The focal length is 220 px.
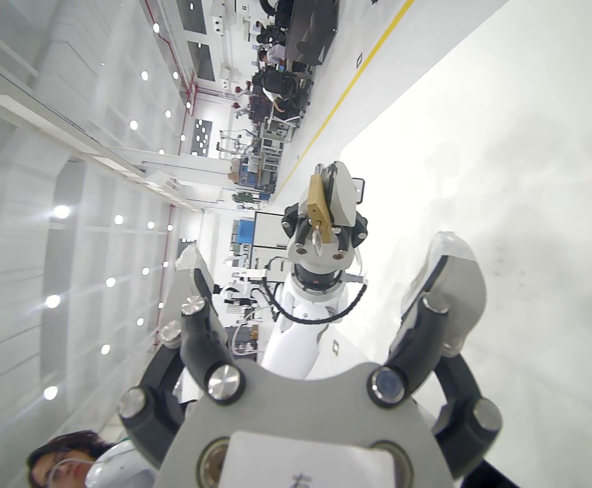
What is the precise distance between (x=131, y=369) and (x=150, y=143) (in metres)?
5.391

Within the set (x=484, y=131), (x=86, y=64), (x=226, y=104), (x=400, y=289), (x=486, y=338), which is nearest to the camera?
(x=486, y=338)

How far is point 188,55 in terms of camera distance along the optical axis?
5.436m

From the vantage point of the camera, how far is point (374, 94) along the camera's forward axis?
6.634 feet

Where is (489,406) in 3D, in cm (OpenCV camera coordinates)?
(5.6, 5.5, 6.3)

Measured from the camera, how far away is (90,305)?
12.011ft

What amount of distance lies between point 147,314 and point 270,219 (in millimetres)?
5507

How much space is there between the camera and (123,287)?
14.961 ft

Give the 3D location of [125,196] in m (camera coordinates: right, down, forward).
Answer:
(-3.756, -0.679, 4.414)

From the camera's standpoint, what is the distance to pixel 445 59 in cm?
37.0

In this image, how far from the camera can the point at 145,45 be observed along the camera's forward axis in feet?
13.371

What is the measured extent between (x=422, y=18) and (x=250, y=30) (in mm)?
4261

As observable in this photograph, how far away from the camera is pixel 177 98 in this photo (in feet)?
18.268

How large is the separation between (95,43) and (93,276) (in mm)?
3768

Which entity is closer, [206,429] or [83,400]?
[206,429]

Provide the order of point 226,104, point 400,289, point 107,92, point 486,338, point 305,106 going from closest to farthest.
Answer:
1. point 486,338
2. point 400,289
3. point 107,92
4. point 305,106
5. point 226,104

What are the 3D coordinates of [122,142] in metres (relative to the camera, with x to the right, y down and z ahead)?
(-3.500, -1.656, 4.013)

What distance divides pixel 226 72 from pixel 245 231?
16.877ft

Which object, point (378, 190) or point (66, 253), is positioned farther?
point (66, 253)

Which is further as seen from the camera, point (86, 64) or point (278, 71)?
point (278, 71)

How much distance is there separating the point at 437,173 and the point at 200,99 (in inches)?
304.74

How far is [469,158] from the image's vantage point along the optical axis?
318mm

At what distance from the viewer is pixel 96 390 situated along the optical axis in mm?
3782
